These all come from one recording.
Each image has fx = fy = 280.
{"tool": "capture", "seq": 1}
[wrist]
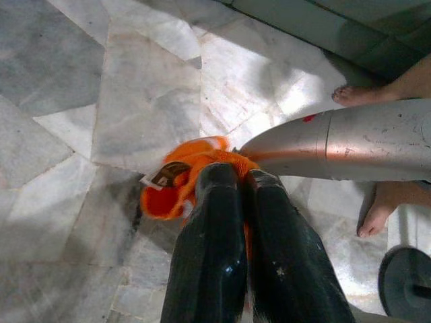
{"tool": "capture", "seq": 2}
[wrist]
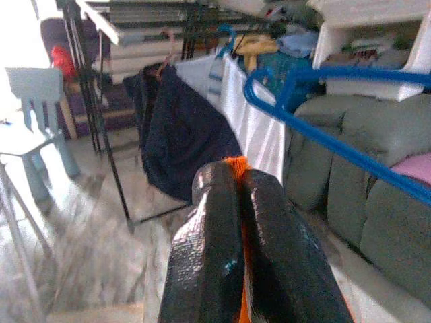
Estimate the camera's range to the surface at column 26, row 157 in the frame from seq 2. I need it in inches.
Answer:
It's about 45.9 inches away.
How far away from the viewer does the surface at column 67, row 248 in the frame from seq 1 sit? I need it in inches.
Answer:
Its depth is about 25.3 inches.
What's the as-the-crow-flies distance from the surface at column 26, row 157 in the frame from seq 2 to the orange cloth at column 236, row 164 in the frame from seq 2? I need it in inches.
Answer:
My estimate is 53.4 inches.
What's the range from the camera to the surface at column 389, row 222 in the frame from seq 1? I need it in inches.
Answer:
I'd say 43.4 inches.
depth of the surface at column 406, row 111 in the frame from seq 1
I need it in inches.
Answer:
The depth is 11.2 inches.
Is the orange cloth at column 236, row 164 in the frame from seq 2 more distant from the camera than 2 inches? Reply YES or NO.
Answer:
YES
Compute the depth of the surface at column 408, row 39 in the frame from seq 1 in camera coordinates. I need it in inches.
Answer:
37.3 inches or so.
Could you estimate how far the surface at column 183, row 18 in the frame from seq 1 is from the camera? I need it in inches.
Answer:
Maybe 35.8 inches.
